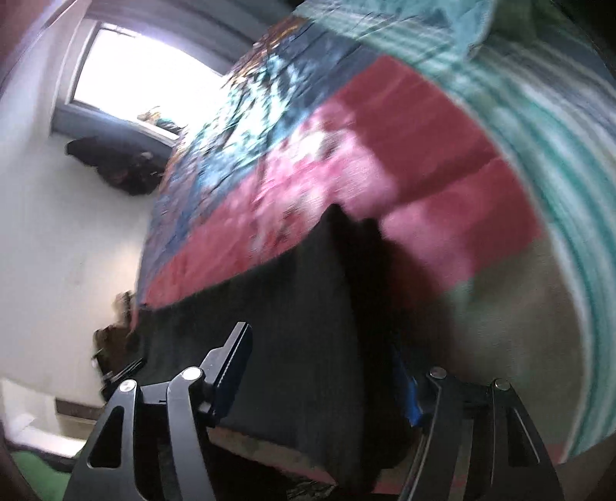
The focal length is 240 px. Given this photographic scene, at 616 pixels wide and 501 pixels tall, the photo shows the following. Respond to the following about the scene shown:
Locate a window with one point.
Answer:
(135,69)

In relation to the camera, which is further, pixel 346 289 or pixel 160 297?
pixel 160 297

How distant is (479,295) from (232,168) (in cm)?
38.3

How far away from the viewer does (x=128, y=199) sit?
2088 millimetres

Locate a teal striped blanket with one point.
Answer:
(539, 115)

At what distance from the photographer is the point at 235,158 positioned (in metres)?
0.362

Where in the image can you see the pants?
[308, 328]

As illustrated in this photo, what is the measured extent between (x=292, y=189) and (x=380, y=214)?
0.106m

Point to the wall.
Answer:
[77, 225]

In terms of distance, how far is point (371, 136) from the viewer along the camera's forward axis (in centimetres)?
15.2

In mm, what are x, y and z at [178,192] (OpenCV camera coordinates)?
(-426, -233, 656)

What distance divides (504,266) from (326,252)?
0.086 meters

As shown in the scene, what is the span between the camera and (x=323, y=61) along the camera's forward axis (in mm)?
260

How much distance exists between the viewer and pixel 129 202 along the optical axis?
209.5 centimetres

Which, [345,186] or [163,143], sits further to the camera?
[163,143]

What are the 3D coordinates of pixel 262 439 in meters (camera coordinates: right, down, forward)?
(-0.034, 0.125, 0.134)

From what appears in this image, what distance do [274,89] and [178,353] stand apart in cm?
48.2

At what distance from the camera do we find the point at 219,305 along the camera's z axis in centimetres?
21.7

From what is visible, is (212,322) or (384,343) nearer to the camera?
(384,343)

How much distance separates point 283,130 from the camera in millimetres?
272

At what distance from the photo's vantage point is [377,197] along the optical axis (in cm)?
13.6
